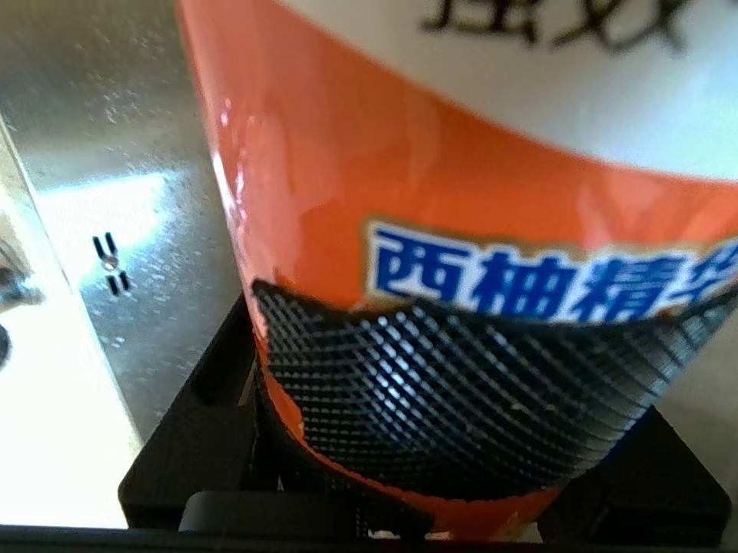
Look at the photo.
**Between point (73, 153) and point (69, 513), which is at greater depth?**
Point (69, 513)

**Between point (365, 332) and point (106, 352), which is at greater depth?**
Point (106, 352)

**Between point (94, 462) and point (111, 55), which is at greater depth?**
Point (94, 462)

**Guess how far point (132, 339) is from the lens.**
38.4 cm

**Distance, point (94, 462) to point (69, 513)?**
13.3 cm

**distance from point (73, 153) to point (132, 339)?**
14.6 cm

**How much is the distance from point (111, 55) to point (365, 332)?**
34.1 cm

